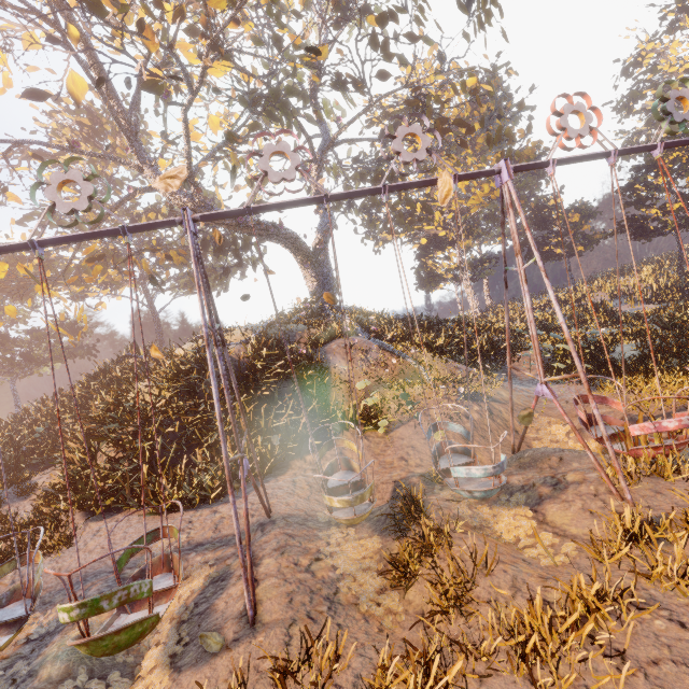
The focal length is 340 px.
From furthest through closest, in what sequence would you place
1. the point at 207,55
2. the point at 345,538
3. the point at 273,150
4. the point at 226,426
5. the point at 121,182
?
the point at 121,182
the point at 207,55
the point at 226,426
the point at 345,538
the point at 273,150

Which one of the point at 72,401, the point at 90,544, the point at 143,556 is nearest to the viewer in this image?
the point at 143,556

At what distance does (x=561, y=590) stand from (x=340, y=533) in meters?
4.04

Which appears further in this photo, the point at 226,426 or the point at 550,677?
the point at 226,426

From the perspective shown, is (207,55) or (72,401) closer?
(207,55)

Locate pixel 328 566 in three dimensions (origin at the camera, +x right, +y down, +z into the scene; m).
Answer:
(-0.27, 3.88, 6.02)

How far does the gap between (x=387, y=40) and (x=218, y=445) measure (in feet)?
61.9

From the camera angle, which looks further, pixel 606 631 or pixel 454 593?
pixel 454 593

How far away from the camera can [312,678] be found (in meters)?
3.56

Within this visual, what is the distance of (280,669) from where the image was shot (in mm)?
3941

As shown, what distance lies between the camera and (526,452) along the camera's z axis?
8.11m

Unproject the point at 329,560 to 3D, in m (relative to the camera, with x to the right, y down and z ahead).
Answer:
(-0.26, 3.86, 6.16)

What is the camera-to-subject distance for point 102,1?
9812 millimetres

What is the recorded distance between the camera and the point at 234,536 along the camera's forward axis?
746 centimetres

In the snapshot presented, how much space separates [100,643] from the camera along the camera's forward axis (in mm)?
4160

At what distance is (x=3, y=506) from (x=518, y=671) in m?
17.0

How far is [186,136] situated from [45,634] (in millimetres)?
16352

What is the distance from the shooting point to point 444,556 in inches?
214

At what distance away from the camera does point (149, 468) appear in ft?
33.4

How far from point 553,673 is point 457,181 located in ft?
23.0

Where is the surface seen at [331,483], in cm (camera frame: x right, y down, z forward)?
(-30, 314, 777)

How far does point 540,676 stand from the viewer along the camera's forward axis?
332cm

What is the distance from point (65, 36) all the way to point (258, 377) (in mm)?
13895
